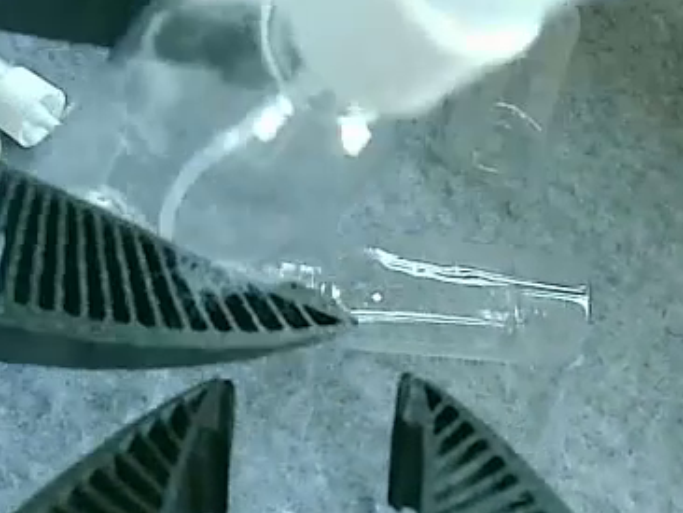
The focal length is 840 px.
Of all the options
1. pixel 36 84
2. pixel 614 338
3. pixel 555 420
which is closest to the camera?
pixel 36 84

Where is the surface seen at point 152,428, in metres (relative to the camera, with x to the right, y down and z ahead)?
(-0.026, 0.024, 0.114)

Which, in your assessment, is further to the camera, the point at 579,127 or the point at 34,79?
the point at 579,127

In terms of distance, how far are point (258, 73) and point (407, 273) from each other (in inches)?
9.09

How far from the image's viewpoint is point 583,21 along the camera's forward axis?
43.2 cm

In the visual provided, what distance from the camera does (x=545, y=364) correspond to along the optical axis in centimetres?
32.8

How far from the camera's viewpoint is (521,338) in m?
0.33

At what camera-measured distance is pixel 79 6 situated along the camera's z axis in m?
0.12

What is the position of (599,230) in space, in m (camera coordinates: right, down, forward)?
(0.112, -0.011, 0.371)

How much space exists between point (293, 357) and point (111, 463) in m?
0.19

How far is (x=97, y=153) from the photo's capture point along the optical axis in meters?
0.12

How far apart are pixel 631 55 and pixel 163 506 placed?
39.7cm

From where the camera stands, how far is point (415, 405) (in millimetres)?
118

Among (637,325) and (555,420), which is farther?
(637,325)

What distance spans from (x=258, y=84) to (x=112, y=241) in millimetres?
30

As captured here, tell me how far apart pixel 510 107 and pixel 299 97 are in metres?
0.30

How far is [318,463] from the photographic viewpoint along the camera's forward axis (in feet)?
0.91

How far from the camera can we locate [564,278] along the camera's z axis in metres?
0.35

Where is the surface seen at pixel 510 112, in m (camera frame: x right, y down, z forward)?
(0.076, -0.065, 0.381)

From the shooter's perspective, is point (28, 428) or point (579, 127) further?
point (579, 127)

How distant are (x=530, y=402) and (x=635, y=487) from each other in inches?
1.93

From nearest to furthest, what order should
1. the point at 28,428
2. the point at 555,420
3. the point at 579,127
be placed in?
1. the point at 28,428
2. the point at 555,420
3. the point at 579,127

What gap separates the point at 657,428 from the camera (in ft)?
1.10
